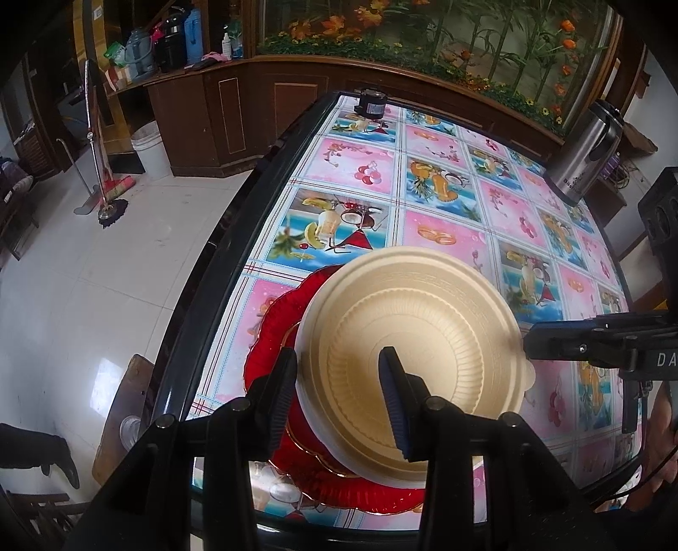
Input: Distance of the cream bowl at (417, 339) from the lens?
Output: 17.2 cm
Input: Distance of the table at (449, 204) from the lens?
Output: 35.0 cm
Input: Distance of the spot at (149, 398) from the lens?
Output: 18.6 cm
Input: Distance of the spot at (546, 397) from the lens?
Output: 21.5 cm
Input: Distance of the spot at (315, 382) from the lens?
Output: 12.2 cm
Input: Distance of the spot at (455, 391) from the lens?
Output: 15.7 cm
